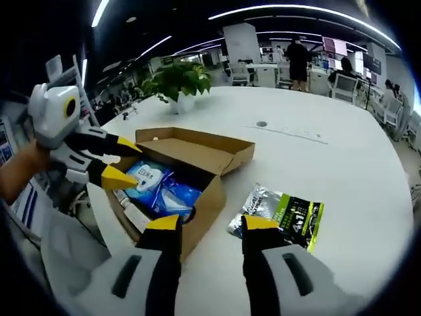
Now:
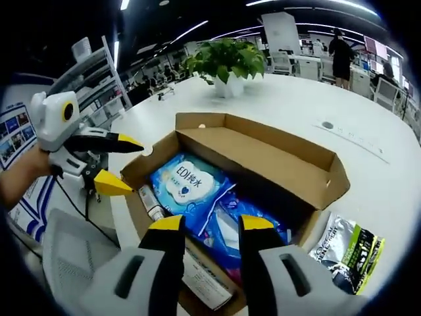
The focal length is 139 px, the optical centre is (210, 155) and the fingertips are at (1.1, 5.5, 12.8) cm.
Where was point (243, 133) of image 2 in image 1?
[185, 140]
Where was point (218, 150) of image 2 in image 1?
[165, 153]
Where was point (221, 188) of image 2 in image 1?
[164, 176]
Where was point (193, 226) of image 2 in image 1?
[148, 202]
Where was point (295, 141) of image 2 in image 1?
[222, 140]
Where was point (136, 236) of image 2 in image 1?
[118, 225]
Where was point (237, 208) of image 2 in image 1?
[175, 186]
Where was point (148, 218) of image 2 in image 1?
[120, 206]
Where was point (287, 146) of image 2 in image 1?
[215, 144]
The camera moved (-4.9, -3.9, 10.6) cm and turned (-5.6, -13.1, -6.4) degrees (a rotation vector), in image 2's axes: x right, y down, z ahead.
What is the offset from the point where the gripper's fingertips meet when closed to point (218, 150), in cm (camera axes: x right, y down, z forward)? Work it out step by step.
Match in image 1: (165, 153)
Lens distortion: too large to triangulate
Depth ≈ 20.7 cm
Right of the camera = (x − centre x) × depth ÷ focal length = (218 − 210) × 20.7 ÷ 139 = 1.2 cm
Down from the camera = (y − centre y) × depth ÷ focal length = (150 − 155) × 20.7 ÷ 139 = -0.7 cm
From the fingertips = (right, down, depth) − fingertips = (1.2, -0.7, 20.7) − (1.1, 5.5, 12.8) = (0.1, -6.2, 7.9) cm
Is that point where the fingertips would close? no
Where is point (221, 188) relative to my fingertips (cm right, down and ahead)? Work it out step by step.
Match in image 1: (164, 176)
Lens distortion: small
Corrected for the turn = (164, 176) rotated by (5.6, 13.1, 6.4) degrees = (196, 158)
Disparity in y = 158 − 188 = -30 px
Pixels from centre = 158 − 155 = 3 px
Depth = (focal length × move down − pixels from centre × move ahead) ÷ disparity = (139 × (-3.9) − 3 × 10.6) ÷ (-30) = (-542.1 − 31.8) ÷ (-30) = -573.9 ÷ (-30) = 19.1 cm
Right of the camera ≈ 1.5 cm
Down from the camera ≈ 4.7 cm
From the fingertips = (right, down, depth) − fingertips = (1.5, 4.7, 19.1) − (1.1, 5.5, 12.8) = (0.4, -0.8, 6.3) cm
Is that point where the fingertips would close? no
